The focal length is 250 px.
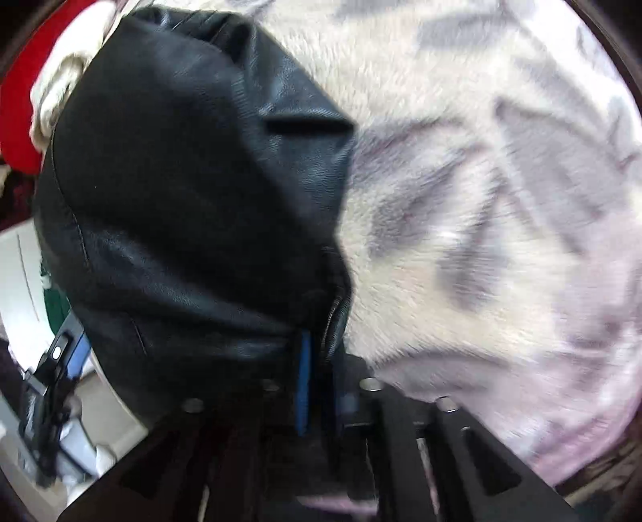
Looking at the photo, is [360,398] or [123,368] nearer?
[360,398]

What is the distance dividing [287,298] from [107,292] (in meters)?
0.11

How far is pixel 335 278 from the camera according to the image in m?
0.11

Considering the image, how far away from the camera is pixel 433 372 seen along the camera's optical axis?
0.11m

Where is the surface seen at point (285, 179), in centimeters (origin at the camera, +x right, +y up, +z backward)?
(-1.5, 4.2, -10.4)

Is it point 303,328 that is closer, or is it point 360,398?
point 360,398

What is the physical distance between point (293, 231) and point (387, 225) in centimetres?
4.2

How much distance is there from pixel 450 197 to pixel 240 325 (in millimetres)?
115

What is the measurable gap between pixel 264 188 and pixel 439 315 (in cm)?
10.0

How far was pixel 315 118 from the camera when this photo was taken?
0.322ft

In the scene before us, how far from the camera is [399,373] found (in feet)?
0.39

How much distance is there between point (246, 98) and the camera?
95 millimetres

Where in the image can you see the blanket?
[501,200]

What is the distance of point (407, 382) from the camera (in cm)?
11.7

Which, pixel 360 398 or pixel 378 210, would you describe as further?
pixel 378 210

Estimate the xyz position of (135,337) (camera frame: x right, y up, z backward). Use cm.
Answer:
(-10.7, -3.8, -11.3)

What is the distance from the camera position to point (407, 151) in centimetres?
9.7

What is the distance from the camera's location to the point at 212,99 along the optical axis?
93 millimetres
